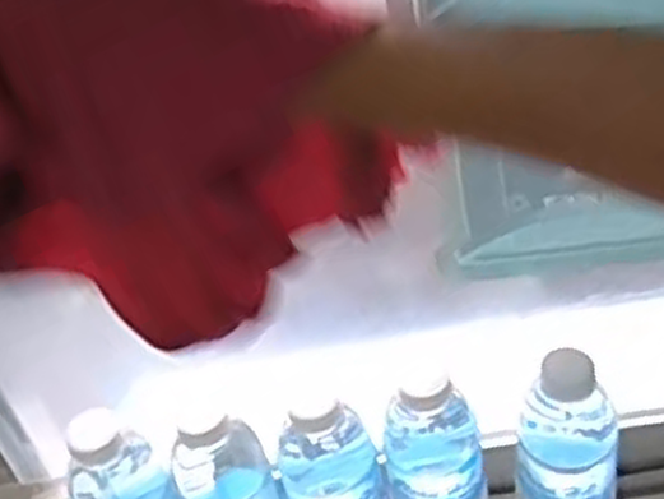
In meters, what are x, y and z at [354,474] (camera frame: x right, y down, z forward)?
(0.014, 0.134, 0.610)

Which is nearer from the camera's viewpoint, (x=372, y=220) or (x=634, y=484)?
(x=372, y=220)

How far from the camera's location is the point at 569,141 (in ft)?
1.25

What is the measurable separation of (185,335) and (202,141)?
12.4 cm

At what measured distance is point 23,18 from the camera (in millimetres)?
427

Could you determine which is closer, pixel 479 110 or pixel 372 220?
pixel 479 110

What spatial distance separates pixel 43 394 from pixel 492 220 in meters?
0.34

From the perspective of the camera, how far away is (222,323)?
548 mm

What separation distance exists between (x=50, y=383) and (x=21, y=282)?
0.20 metres

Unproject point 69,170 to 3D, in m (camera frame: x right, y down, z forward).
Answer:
(-0.122, -0.037, 0.473)

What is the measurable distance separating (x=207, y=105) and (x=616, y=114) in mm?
180

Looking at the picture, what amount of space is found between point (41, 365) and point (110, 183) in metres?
0.27

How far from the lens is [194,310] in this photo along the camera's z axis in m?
0.54

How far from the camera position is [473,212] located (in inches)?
22.02

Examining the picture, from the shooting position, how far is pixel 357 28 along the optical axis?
41.3 cm

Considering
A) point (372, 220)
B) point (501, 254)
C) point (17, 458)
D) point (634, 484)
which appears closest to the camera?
point (372, 220)

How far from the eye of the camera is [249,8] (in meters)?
0.42

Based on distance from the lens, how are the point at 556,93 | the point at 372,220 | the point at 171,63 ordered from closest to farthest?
the point at 556,93 < the point at 171,63 < the point at 372,220

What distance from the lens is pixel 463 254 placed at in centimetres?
57.5

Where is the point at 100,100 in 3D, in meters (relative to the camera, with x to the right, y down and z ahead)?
(-0.103, -0.066, 0.449)

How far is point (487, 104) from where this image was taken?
1.291 feet

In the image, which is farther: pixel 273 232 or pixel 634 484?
pixel 634 484

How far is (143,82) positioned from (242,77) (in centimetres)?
4.4
